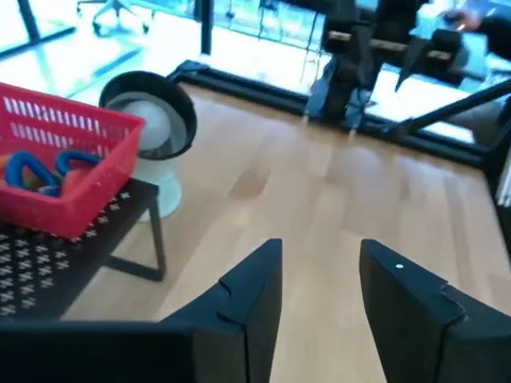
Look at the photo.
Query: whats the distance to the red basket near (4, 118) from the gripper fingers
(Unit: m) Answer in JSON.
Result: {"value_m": 0.352}
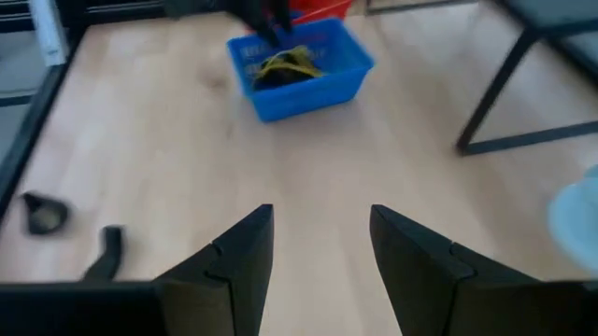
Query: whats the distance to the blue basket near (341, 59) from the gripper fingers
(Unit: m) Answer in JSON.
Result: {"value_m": 0.345}
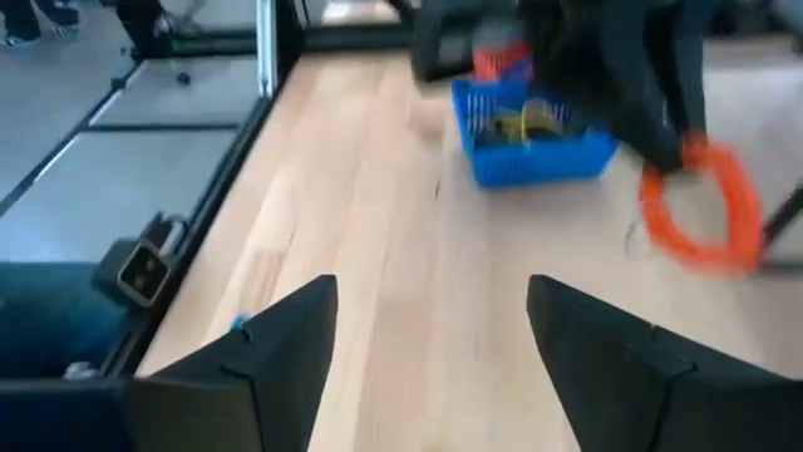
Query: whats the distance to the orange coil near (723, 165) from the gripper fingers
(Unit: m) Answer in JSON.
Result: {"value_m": 0.132}
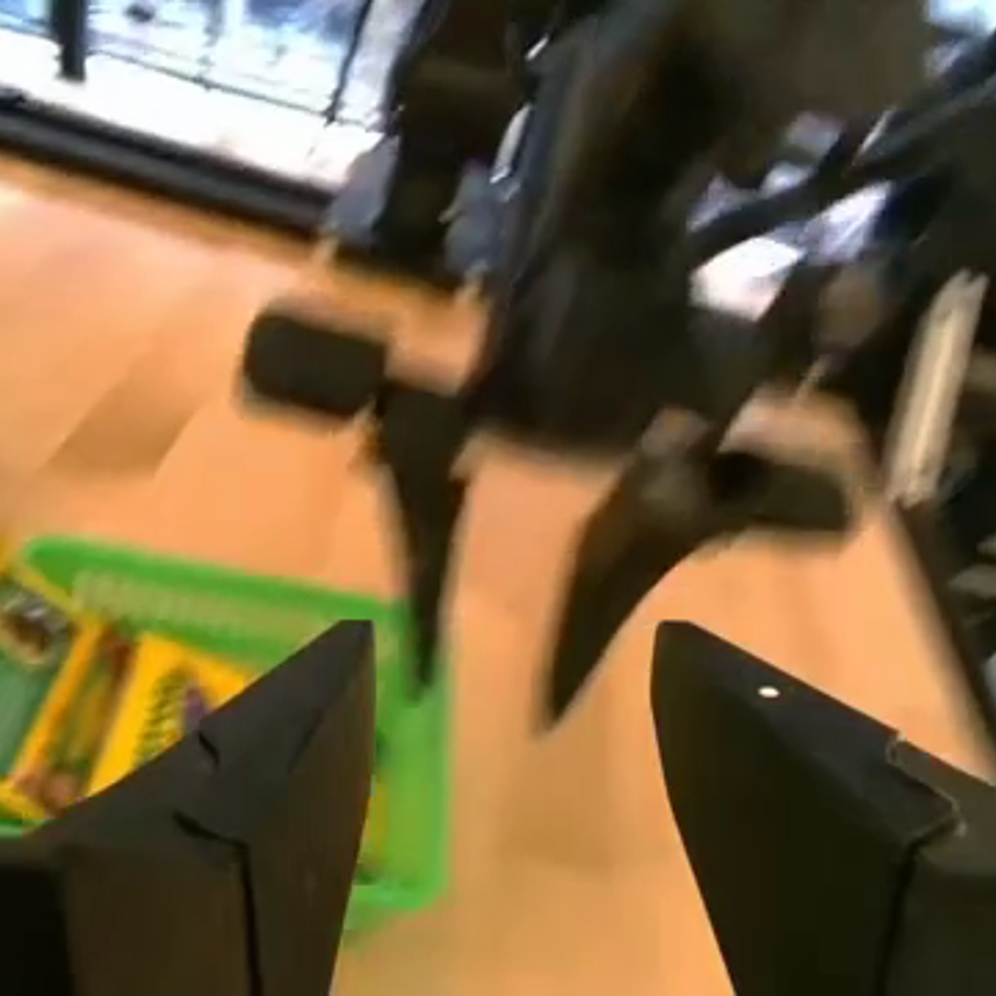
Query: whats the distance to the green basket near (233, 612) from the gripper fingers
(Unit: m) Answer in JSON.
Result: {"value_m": 0.226}
